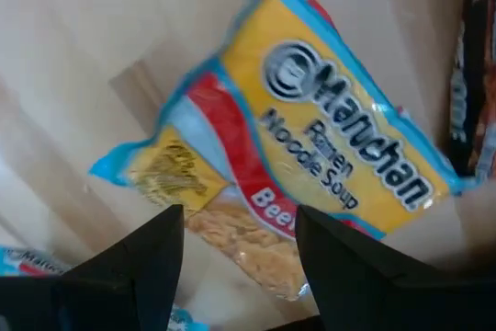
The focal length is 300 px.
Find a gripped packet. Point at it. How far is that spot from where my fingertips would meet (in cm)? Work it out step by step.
Where the fingertips would meet: at (242, 217), depth ≈ 10.9 cm
Gripped packet: at (285, 134), depth ≈ 12.4 cm
Forward = object depth - fingertip depth = 12.4 - 10.9 = 1.5 cm
Right of the fingertips ≈ 1.9 cm
Down from the fingertips ≈ -3.2 cm
Straight-line distance = √(forward² + right² + down²) = √(1.5² + 1.9² + (-3.2)²) = 4.0 cm
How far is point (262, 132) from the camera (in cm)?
12.4
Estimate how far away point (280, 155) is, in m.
0.127
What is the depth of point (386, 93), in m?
0.141
